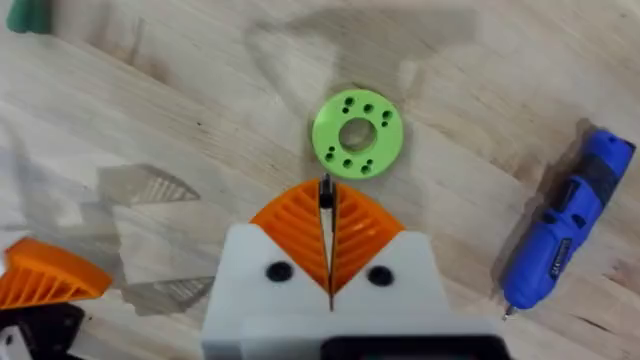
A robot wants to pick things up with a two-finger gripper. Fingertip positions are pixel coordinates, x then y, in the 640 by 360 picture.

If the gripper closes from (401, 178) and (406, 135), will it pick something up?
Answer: No

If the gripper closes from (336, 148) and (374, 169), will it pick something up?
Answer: No

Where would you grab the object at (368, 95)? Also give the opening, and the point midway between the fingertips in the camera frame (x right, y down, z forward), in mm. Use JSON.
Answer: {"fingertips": [[359, 125], [364, 188]], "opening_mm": 67, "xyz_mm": [39, -17, 376]}

